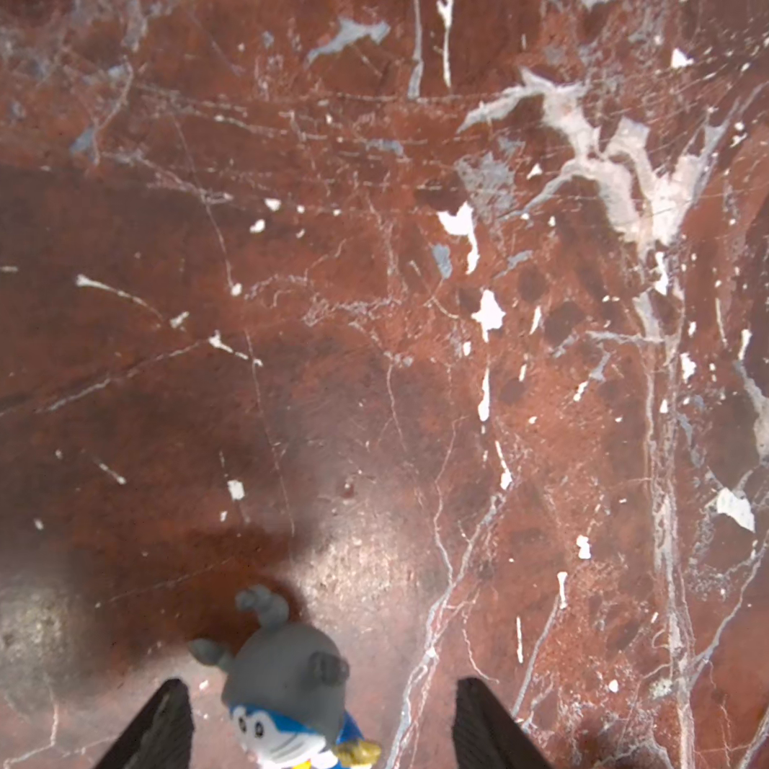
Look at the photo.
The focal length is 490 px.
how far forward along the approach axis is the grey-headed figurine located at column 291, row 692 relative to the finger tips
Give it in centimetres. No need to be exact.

about 1 centimetre

